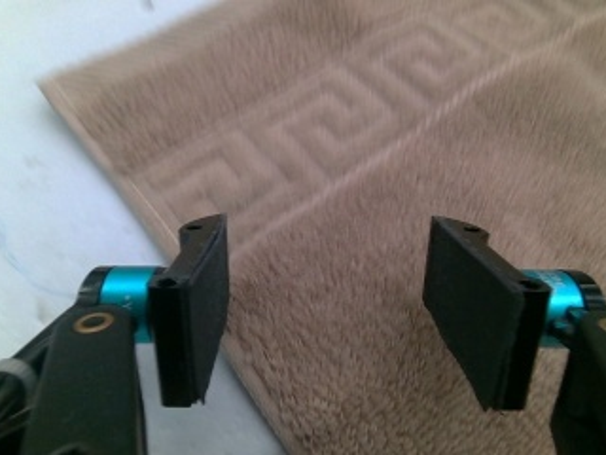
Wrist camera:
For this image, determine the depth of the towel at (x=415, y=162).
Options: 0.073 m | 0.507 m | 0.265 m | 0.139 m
0.139 m
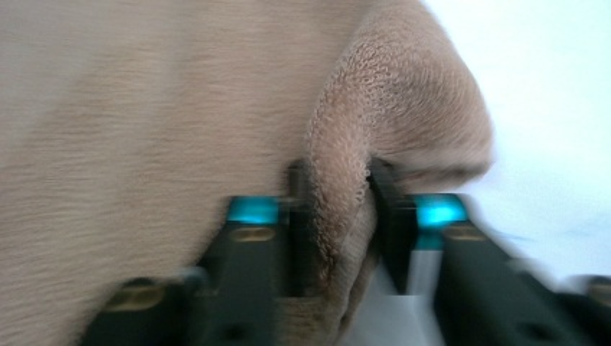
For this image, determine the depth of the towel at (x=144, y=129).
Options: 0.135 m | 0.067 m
0.135 m
